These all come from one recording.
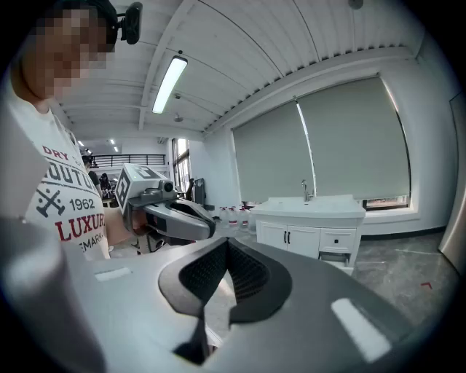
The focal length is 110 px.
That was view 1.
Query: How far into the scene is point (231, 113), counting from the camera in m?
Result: around 2.47 metres
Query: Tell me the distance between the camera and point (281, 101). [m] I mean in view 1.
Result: around 1.82 metres
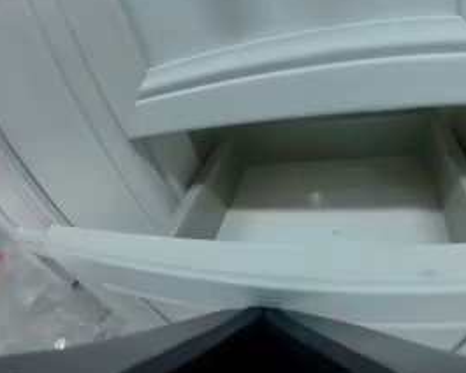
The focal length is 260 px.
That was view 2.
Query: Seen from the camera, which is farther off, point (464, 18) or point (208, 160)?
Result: point (208, 160)
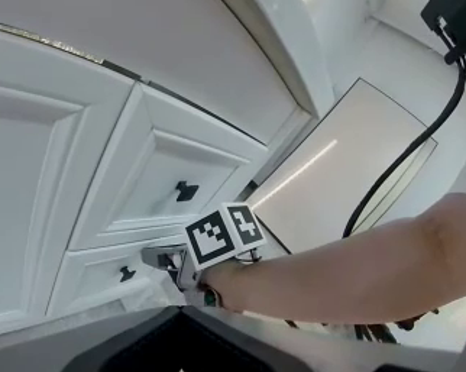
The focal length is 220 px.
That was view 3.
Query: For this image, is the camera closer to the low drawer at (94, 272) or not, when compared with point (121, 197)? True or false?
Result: false
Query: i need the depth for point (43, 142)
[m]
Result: around 0.13 metres
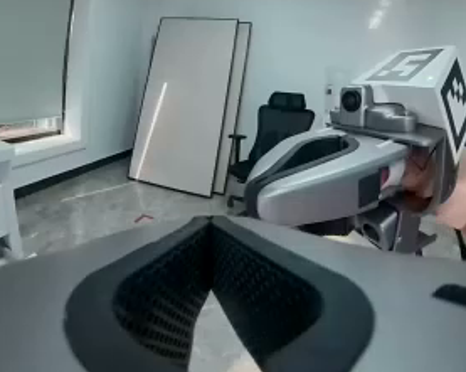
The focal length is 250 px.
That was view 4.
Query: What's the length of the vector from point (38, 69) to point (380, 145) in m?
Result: around 2.68 metres
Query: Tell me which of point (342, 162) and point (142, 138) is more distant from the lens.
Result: point (142, 138)
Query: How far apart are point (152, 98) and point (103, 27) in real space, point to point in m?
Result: around 0.97 metres
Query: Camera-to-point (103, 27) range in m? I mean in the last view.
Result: around 2.12 metres
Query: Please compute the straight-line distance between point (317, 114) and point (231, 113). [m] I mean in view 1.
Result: around 1.90 metres
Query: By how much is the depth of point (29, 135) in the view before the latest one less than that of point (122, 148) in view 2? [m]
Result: 0.12 metres
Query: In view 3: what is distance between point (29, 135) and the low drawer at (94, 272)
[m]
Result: around 0.27 metres
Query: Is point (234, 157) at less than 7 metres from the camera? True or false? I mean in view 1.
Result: true
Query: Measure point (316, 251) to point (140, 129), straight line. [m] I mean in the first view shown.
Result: around 3.88 metres
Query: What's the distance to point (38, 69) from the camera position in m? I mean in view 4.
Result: around 1.78 metres
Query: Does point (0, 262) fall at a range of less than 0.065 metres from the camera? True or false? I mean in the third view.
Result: false
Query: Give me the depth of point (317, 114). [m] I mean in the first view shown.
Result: around 1.47 metres
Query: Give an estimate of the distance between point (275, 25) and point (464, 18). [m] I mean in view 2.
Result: around 0.10 metres
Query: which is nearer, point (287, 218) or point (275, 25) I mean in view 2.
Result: point (275, 25)
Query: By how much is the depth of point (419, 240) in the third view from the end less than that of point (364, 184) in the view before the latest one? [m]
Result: 1.79 metres
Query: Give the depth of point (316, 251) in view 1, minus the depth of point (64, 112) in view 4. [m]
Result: -1.53 metres
